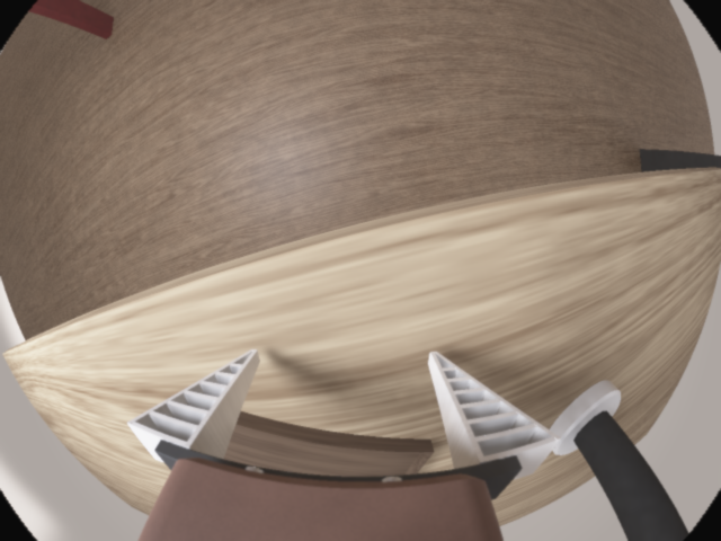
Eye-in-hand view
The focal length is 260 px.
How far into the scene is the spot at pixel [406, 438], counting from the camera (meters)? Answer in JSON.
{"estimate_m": 0.155}
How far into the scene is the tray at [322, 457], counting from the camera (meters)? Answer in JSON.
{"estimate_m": 0.157}
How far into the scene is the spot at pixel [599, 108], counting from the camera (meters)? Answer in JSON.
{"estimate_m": 0.769}
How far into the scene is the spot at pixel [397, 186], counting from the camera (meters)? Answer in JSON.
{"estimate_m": 0.923}
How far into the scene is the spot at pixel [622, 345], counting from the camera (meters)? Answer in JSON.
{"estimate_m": 0.144}
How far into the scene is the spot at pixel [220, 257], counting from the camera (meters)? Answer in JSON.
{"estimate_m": 0.990}
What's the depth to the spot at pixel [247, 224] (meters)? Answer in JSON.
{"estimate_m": 0.951}
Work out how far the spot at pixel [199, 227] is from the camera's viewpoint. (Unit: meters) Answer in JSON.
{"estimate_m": 0.944}
